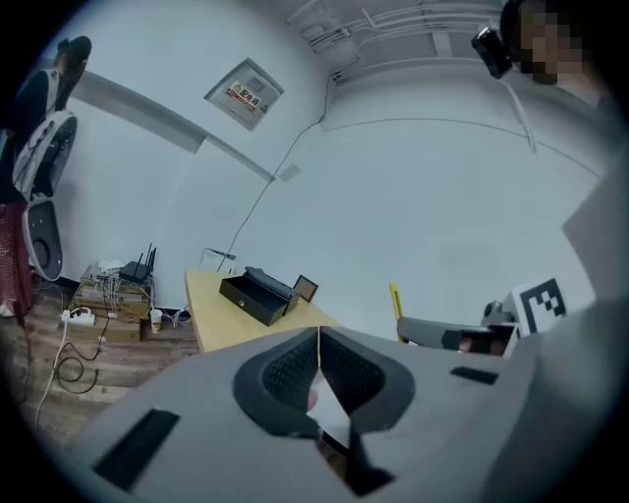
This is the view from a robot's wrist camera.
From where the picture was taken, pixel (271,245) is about 117.8 cm away.
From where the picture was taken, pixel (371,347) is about 7.2 cm away.
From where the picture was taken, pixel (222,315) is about 37.4 cm away.
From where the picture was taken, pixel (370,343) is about 7.7 cm away.
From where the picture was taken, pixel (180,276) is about 95.2 cm away.
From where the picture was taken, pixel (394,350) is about 6.6 cm away.
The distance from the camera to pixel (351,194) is 86.8 cm.
